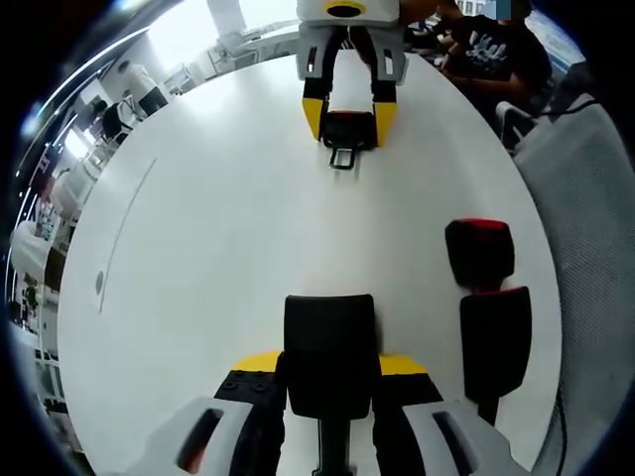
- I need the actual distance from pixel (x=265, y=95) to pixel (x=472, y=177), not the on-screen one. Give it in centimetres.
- About 32.6 centimetres, straight-line.
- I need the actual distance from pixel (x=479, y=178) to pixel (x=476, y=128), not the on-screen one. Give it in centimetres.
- About 10.8 centimetres, straight-line.
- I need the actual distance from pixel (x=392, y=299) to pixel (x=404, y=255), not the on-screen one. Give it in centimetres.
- About 3.4 centimetres, straight-line.
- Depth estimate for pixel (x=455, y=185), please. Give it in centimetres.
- It's 16.2 centimetres away.
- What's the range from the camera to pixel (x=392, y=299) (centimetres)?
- 13.4 centimetres from the camera.
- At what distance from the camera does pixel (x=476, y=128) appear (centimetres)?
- The depth is 19.4 centimetres.
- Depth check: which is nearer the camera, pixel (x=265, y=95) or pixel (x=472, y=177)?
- The nearer one is pixel (x=472, y=177).
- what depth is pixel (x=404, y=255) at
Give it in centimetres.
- 14.4 centimetres, roughly.
